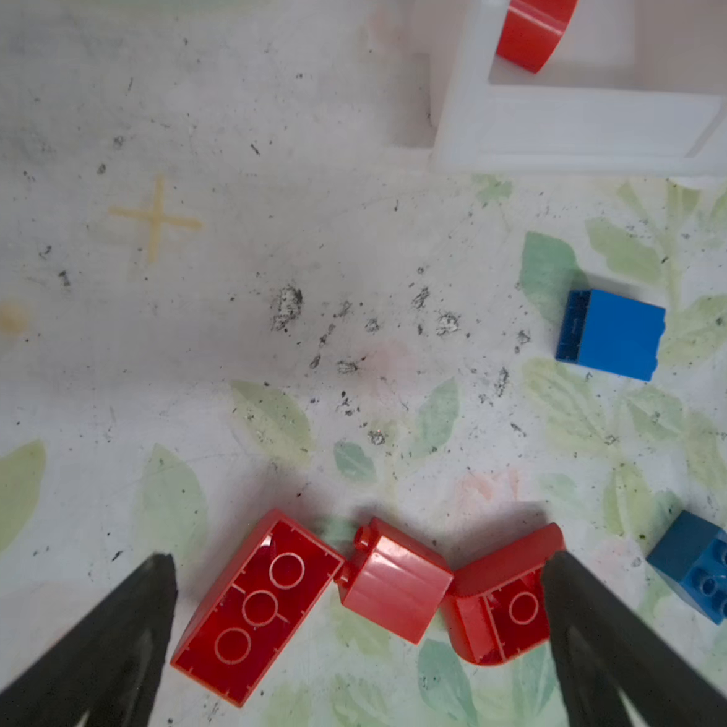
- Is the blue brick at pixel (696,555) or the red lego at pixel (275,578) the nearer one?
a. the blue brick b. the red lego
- b. the red lego
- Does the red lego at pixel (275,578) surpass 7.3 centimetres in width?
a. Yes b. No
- b. No
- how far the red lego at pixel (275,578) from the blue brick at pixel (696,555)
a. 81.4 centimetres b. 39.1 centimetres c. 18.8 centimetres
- c. 18.8 centimetres
